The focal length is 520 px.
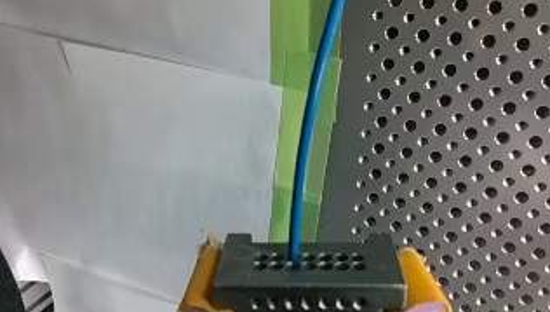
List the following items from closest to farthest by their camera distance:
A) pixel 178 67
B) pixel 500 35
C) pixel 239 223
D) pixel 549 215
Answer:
pixel 500 35, pixel 549 215, pixel 178 67, pixel 239 223

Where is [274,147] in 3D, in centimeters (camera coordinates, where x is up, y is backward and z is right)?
(0.7, -40.8, -0.1)

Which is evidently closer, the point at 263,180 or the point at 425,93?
the point at 425,93

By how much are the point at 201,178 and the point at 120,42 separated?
12.5cm

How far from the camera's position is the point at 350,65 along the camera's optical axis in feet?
1.19

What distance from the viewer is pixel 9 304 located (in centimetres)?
58.9

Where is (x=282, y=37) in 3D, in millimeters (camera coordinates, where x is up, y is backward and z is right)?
(83, -373, 6)

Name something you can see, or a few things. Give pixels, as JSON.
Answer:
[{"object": "grey connector", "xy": [310, 274]}, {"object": "blue cable", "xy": [308, 122]}]

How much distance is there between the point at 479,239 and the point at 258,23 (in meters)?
0.22

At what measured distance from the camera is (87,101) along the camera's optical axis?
1.526 ft

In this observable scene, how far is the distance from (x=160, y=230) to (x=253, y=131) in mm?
152

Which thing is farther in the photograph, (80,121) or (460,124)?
(80,121)

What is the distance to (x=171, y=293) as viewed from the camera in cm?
51.7

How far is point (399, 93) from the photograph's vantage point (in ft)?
1.17

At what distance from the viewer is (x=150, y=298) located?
21.04 inches

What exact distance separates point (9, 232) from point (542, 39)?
54.7cm

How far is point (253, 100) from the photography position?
1.311ft

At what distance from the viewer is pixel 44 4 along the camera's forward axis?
1.471 ft
